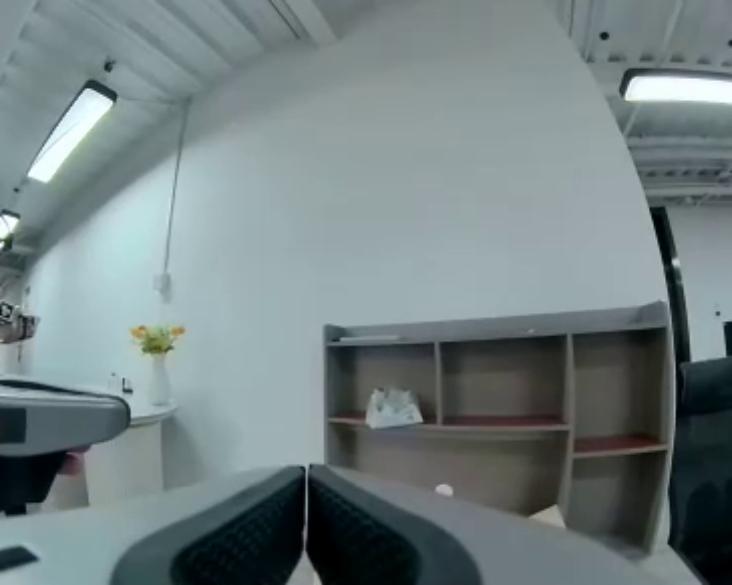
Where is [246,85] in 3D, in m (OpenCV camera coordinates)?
(-0.594, -1.127, 1.395)

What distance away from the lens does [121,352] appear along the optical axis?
54.60 inches

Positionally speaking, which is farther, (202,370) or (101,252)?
(101,252)

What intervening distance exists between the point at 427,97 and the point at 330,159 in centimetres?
41.4

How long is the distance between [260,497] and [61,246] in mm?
3537

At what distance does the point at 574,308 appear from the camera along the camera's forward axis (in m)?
0.755

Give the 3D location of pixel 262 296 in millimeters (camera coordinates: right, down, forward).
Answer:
(-385, 11, 1090)

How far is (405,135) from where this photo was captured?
1014mm

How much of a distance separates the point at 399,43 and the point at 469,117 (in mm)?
521

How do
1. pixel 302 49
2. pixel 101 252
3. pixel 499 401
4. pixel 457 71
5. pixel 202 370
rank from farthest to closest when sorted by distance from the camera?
pixel 101 252
pixel 302 49
pixel 202 370
pixel 457 71
pixel 499 401

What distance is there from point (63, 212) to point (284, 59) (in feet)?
9.381

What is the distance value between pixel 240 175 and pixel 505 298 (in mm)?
1163

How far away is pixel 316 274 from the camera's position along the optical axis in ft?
3.379

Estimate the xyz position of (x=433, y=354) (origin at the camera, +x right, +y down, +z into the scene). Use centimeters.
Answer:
(18.9, 17.0, 83.5)

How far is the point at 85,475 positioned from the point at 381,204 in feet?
4.485

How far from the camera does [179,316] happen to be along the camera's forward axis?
4.071ft

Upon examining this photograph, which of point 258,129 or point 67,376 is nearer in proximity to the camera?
point 258,129

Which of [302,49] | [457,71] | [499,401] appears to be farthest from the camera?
[302,49]

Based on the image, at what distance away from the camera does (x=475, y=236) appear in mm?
877

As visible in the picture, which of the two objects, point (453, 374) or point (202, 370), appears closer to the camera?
point (453, 374)

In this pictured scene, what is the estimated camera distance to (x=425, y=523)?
6.1 centimetres

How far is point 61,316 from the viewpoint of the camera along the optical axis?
6.042ft

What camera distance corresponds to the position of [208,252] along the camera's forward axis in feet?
4.058
